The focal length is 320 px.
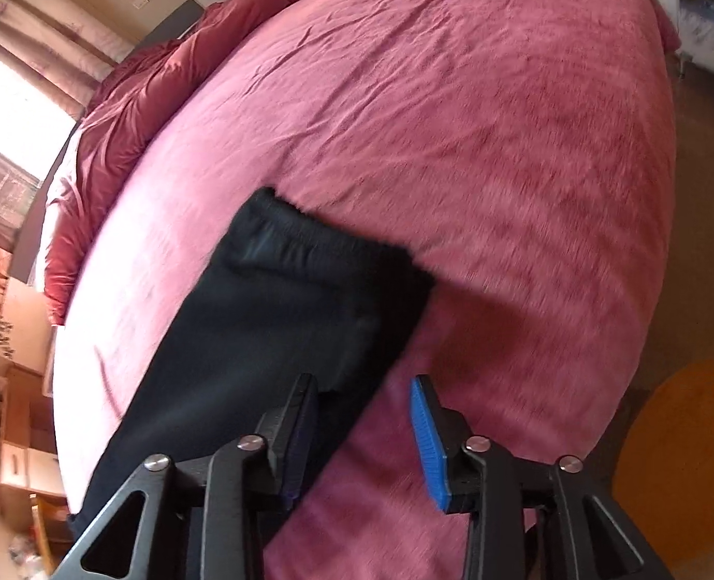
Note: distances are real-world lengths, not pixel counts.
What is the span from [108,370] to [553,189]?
0.509m

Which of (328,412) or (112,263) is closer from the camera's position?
(328,412)

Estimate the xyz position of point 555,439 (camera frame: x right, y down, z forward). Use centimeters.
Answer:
(7.9, 5.9, 10.0)

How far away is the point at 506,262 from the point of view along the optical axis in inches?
5.42

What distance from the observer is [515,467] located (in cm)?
6.3

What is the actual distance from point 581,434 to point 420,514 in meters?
0.078

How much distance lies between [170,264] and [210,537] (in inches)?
13.51

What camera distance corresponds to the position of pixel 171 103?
831 mm

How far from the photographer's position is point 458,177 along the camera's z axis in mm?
169

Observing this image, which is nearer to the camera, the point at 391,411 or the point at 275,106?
the point at 391,411

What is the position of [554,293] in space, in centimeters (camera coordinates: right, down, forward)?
(8.6, 0.1, 12.1)

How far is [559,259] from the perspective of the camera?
0.124 m

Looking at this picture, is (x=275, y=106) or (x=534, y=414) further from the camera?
(x=275, y=106)

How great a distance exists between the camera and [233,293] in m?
0.188

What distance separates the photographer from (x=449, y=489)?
0.199 feet

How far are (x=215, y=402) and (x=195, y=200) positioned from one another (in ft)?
0.892

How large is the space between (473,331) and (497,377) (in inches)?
0.93

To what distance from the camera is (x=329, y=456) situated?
147 mm

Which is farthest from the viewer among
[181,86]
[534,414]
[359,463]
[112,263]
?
[181,86]

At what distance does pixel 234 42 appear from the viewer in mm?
849

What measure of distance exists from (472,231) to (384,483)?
130 mm

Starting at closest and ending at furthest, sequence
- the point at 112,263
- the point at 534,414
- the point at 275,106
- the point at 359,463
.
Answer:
1. the point at 534,414
2. the point at 359,463
3. the point at 275,106
4. the point at 112,263

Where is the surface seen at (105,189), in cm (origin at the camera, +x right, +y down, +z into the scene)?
(-86.8, -35.5, 81.8)
